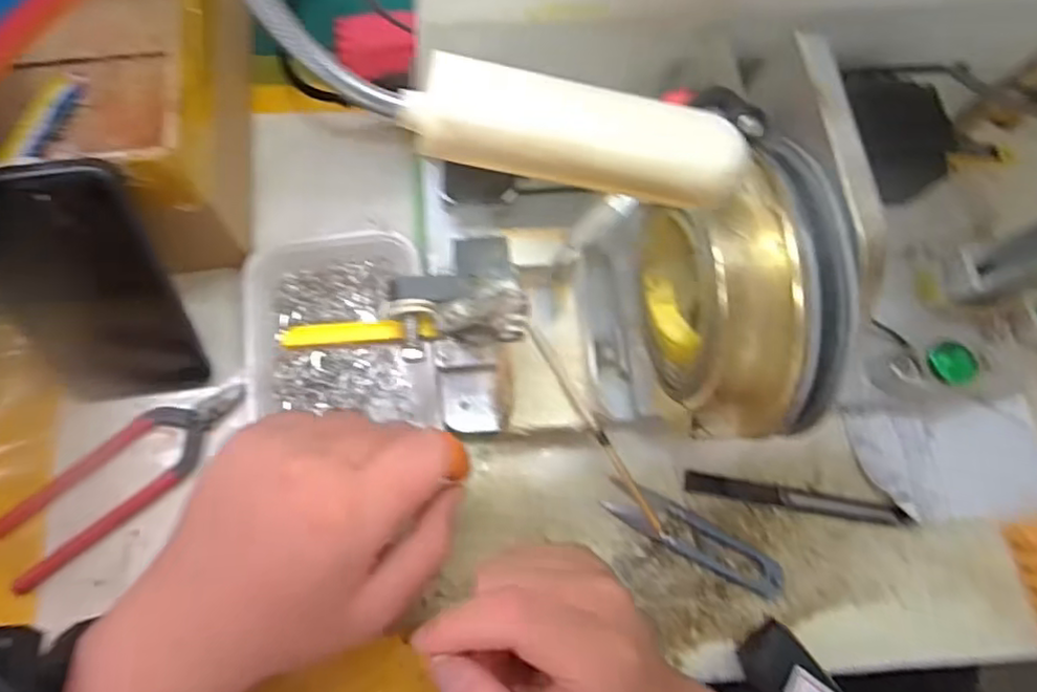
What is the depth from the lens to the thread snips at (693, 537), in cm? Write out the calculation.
Edges: (608, 501), (781, 595)
True size parallel to the image plane ≈ 10.7 cm
Apparent size = √((781 − 608)² + (595 − 501)²) = 197 px
Focal length ≈ 690 px
Depth = focal length × true size / apparent size = 690 × 10.7 / 197 = 37.5 cm
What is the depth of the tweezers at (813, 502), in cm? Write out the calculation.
Edges: (684, 481), (914, 520)
True size parallel to the image plane ≈ 13.2 cm
Apparent size = √((914 − 684)² + (520 − 481)²) = 233 px
Depth = focal length × true size / apparent size = 690 × 13.2 / 233 = 39.1 cm
